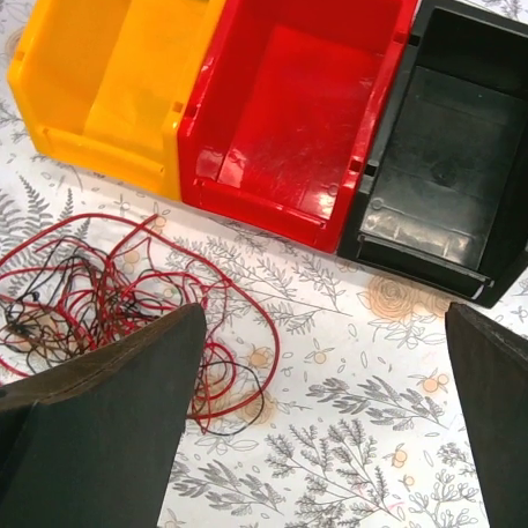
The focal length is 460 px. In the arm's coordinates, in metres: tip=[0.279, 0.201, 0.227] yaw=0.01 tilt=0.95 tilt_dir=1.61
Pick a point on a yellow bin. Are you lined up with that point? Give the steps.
Yellow bin: pixel (111, 51)
Spot straight below the gripper: (338, 301)
Error right in the image ~ -0.187 m
Error up in the image ~ 0.205 m
Image right, in the arm's axes = (cos(yaw), sin(yaw)) = (cos(0.01), sin(0.01)) = (1.000, 0.010)
Image up, in the arm's axes = (-sin(yaw), cos(yaw)) = (-0.010, 1.000)
Move = error right * image right + error up * image up = -0.187 * (1.000, 0.010) + 0.205 * (-0.010, 1.000) = (-0.189, 0.203) m
New position = tip + move = (0.279, 0.201) + (-0.189, 0.203) = (0.090, 0.404) m
Length of the move = sqrt((-0.189)**2 + 0.203**2) = 0.277 m
Lined up (within 0.02 m)? 0.277 >= 0.02, so no
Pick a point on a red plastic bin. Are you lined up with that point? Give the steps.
Red plastic bin: pixel (285, 106)
Spot straight below the gripper: (338, 301)
Error right in the image ~ -0.042 m
Error up in the image ~ 0.157 m
Image right, in the arm's axes = (cos(yaw), sin(yaw)) = (cos(0.01), sin(0.01)) = (1.000, 0.010)
Image up, in the arm's axes = (-sin(yaw), cos(yaw)) = (-0.010, 1.000)
Move = error right * image right + error up * image up = -0.042 * (1.000, 0.010) + 0.157 * (-0.010, 1.000) = (-0.044, 0.157) m
New position = tip + move = (0.279, 0.201) + (-0.044, 0.157) = (0.235, 0.358) m
Length of the move = sqrt((-0.044)**2 + 0.157**2) = 0.163 m
Lined up (within 0.02 m)? 0.163 >= 0.02, so no
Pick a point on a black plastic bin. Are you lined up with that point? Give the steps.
Black plastic bin: pixel (455, 198)
Spot straight below the gripper: (338, 301)
Error right in the image ~ 0.093 m
Error up in the image ~ 0.082 m
Image right, in the arm's axes = (cos(yaw), sin(yaw)) = (cos(0.01), sin(0.01)) = (1.000, 0.010)
Image up, in the arm's axes = (-sin(yaw), cos(yaw)) = (-0.010, 1.000)
Move = error right * image right + error up * image up = 0.093 * (1.000, 0.010) + 0.082 * (-0.010, 1.000) = (0.092, 0.083) m
New position = tip + move = (0.279, 0.201) + (0.092, 0.083) = (0.371, 0.284) m
Length of the move = sqrt(0.092**2 + 0.083**2) = 0.124 m
Lined up (within 0.02 m)? 0.124 >= 0.02, so no
